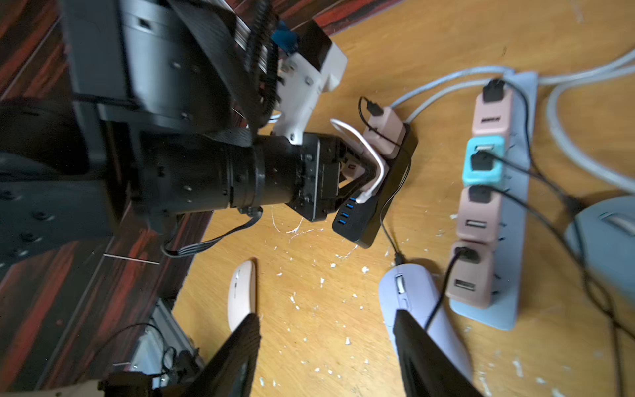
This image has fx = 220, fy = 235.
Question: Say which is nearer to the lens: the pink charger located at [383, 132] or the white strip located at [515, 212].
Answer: the white strip

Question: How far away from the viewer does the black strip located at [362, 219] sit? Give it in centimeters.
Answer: about 27.3 centimeters

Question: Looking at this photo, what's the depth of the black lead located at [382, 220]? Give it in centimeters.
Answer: about 28.9 centimeters

